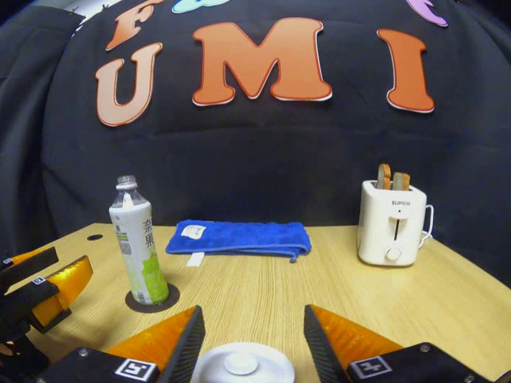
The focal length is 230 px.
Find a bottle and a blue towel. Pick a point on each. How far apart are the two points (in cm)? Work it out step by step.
Bottle: at (129, 212), depth ~ 28.9 cm
Blue towel: at (215, 237), depth ~ 57.6 cm
Difference across the image ~ 11.1 cm
Depth difference = 57.6 - 28.9 = 28.7 cm
Straight-line distance = sqrt(difference across the image**2 + depth difference**2) = sqrt(11.1**2 + 28.7**2) = 30.8 cm
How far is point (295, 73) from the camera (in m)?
0.511
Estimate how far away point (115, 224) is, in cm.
29.3
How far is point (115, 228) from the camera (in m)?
0.296
